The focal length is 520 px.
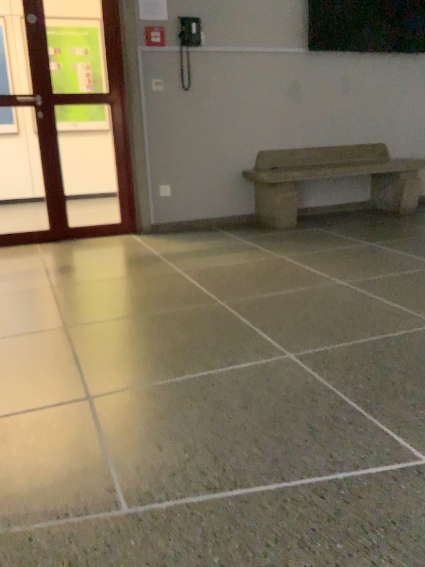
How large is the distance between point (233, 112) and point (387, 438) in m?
3.53

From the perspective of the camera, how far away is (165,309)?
2432mm

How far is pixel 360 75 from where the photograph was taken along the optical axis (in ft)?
15.2

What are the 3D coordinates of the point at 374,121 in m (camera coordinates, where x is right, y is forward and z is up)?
(1.49, 4.76, 1.48)

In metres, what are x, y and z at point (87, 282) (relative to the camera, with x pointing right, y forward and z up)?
(-0.69, 2.90, 0.00)

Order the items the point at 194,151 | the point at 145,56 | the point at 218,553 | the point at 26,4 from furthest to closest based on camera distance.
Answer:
the point at 194,151 > the point at 145,56 > the point at 26,4 > the point at 218,553

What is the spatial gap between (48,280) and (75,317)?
0.70 meters

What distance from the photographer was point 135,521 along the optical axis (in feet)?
3.70

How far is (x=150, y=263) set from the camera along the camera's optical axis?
129 inches

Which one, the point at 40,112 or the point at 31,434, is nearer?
the point at 31,434

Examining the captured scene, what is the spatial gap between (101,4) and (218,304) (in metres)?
2.71

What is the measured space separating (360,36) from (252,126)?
1229 mm

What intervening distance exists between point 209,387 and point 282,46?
3587 mm

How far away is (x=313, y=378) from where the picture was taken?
1725 mm

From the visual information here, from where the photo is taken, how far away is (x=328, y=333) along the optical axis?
2081mm

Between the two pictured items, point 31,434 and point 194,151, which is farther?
point 194,151

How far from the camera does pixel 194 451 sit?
4.48 ft

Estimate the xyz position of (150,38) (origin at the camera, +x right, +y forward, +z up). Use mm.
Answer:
(-473, 3966, 1867)

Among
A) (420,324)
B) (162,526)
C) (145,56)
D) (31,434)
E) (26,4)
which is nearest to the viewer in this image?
(162,526)

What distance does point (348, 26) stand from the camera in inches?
175

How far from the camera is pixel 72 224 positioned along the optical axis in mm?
4279

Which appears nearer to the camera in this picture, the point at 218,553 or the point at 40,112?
the point at 218,553

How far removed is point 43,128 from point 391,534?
368 centimetres
